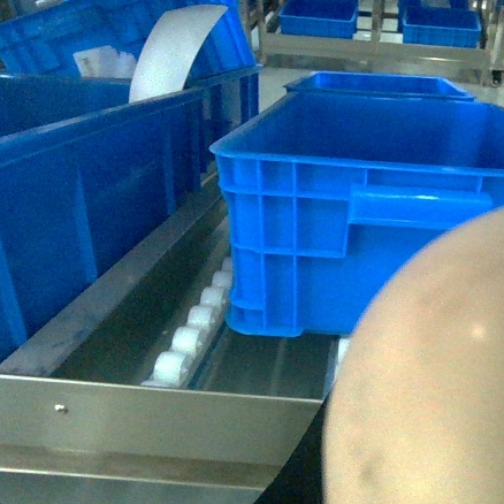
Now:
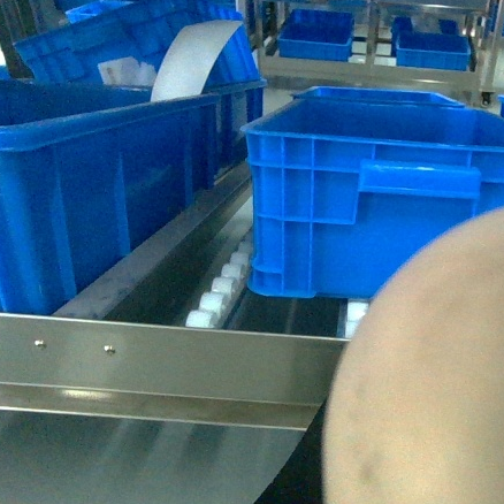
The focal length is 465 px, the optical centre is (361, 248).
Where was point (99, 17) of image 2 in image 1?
[73, 2]
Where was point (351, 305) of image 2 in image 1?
[342, 342]
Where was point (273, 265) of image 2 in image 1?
[253, 300]
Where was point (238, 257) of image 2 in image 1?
[221, 277]
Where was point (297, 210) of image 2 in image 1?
[278, 241]
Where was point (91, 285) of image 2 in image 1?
[42, 329]
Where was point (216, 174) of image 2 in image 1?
[204, 172]
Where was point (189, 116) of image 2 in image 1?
[168, 116]
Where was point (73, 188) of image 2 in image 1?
[17, 218]
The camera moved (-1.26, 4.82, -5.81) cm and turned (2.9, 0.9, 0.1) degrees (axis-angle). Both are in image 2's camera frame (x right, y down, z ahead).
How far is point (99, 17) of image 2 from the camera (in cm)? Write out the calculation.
Match in image 1: (73, 2)
Lens distortion: small
With the camera's turn undone = (73, 2) rotated by (-2.9, -0.9, -0.1) degrees = (70, 30)
Parallax in x = 70 - 99 = -29 px
Pixels from centre = 70 - 361 = -291 px
Depth = (focal length * move right - pixels from centre * move ahead) / parallax = (465 * (-1.26) - (-291) * (-5.81)) / (-29) = (-585.9 - 1690.71) / (-29) = -2276.61 / (-29) = 78.5 cm
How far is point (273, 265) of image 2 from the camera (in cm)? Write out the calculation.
Match in image 1: (253, 300)
Lens distortion: small
With the camera's turn undone = (253, 300) rotated by (-2.9, -0.9, -0.1) degrees = (245, 324)
Parallax in y = 324 - 265 = 59 px
Pixels from centre = 324 - 248 = 76 px
Depth = (focal length * move down - pixels from centre * move ahead) / parallax = (465 * 4.82 - 76 * (-5.81)) / 59 = (2241.3 - (-441.56)) / 59 = 2682.86 / 59 = 45.5 cm
